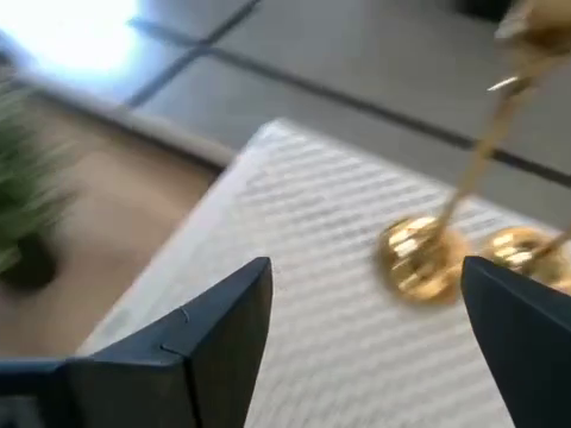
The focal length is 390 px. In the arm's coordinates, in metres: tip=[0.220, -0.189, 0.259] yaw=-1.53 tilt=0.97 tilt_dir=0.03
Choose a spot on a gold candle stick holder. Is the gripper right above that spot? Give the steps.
Gold candle stick holder: at (520, 249)
Where the gripper would land: (355, 383)
Offset right in the picture: about 0.111 m
Offset up in the picture: about 0.080 m
Picture right, in the arm's axes = (cos(yaw), sin(yaw)) = (cos(-1.53), sin(-1.53)) = (0.041, -0.999)
Picture up, in the arm's axes = (-sin(yaw), cos(yaw)) = (0.999, 0.041)
Move = offset right * picture right + offset up * picture up = 0.111 * (0.041, -0.999) + 0.080 * (0.999, 0.041) = (0.084, -0.108) m
New position = tip + move = (0.220, -0.189) + (0.084, -0.108) = (0.304, -0.297) m
Distance to move = sqrt(0.084^2 + (-0.108)^2) = 0.137 m
Lined up (within 0.02 m)? 0.137 >= 0.02, so no
